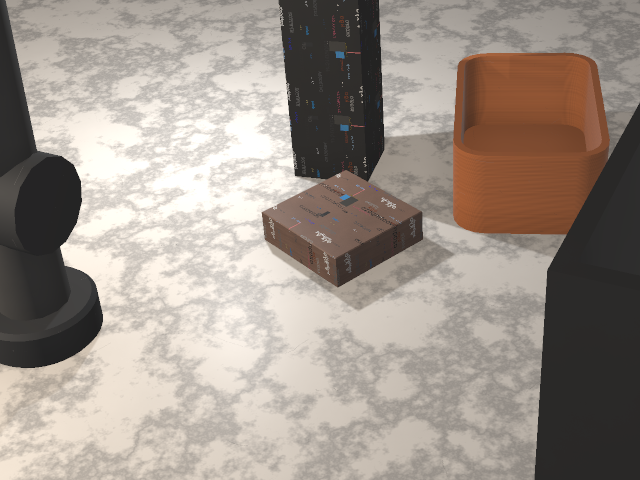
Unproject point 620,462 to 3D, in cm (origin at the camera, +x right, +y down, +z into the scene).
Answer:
(17.2, 12.7, 63.1)

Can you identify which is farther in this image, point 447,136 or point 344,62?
point 447,136

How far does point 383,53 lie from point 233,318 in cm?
51.3

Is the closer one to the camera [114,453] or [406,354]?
[114,453]

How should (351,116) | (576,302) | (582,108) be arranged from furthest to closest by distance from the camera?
(582,108), (351,116), (576,302)

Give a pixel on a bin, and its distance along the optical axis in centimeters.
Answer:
(526, 121), 114.7 centimeters

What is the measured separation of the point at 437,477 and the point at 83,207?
48.7 cm

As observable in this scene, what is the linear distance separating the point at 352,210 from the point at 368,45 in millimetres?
159

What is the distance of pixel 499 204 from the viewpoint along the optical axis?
0.977 meters

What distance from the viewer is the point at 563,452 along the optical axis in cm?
64.8

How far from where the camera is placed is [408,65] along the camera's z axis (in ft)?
4.224

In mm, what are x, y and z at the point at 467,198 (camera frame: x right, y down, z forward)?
(131, -37, 984)

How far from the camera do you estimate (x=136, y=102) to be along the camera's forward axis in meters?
1.256

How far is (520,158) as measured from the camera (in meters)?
0.948

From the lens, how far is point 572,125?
1.139 meters

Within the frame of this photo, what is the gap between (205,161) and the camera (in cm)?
113.6

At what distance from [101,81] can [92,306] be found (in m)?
0.484

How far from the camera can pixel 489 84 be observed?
1128 mm
